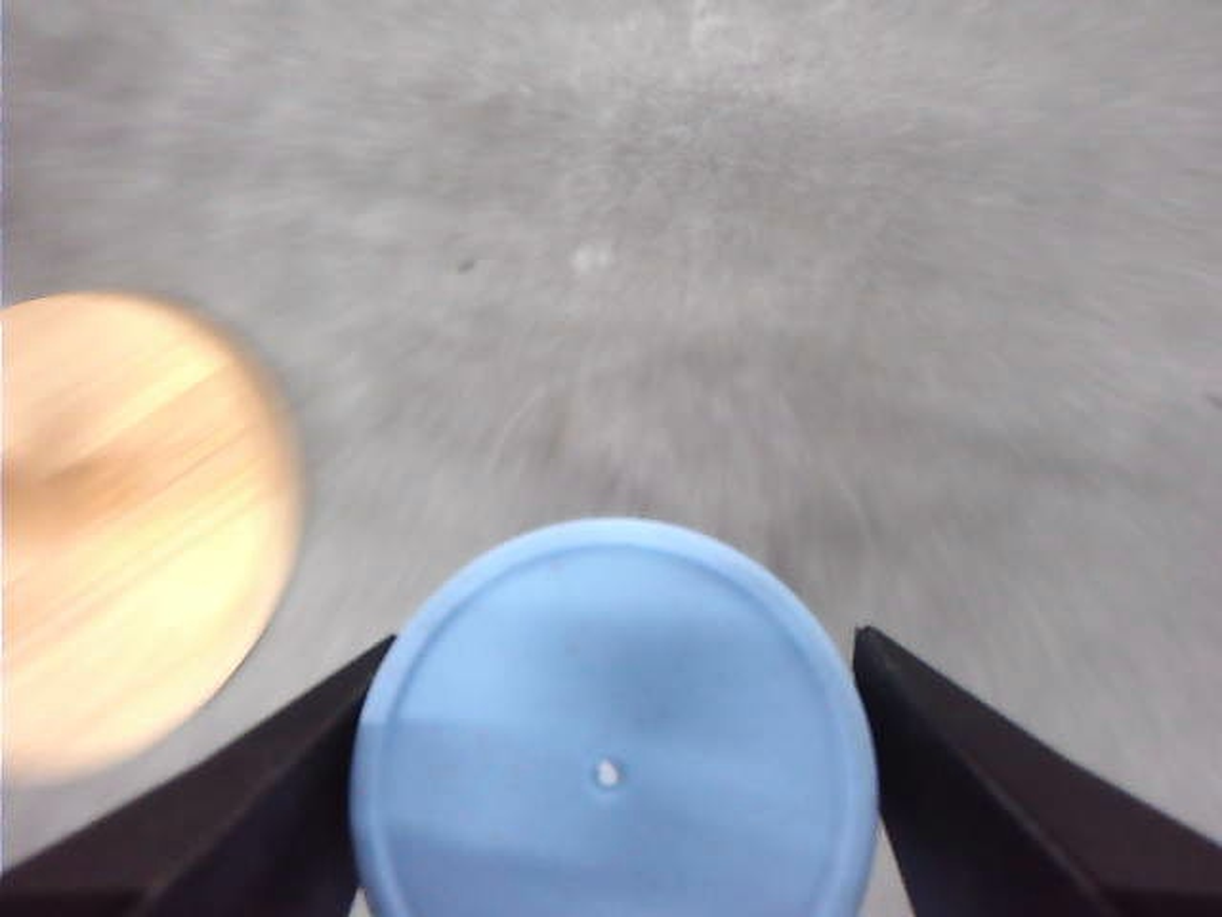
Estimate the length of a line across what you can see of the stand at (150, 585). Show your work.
Physical size: about 13.5 cm
Edge pixels: (149, 300), (151, 743)
Size in the image = sqrt((151 - 149)^2 + (743 - 300)^2) = 443 px
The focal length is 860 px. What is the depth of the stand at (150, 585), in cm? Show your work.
Depth = focal length * physical size / size in the image = 860 * 13.5 / 443 = 26.2 cm
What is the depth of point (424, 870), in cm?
9.0
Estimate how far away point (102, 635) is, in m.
0.253
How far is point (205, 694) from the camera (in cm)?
25.3
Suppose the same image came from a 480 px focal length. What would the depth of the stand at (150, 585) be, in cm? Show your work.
Depth = focal length * physical size / size in the image = 480 * 13.5 / 443 = 14.6 cm
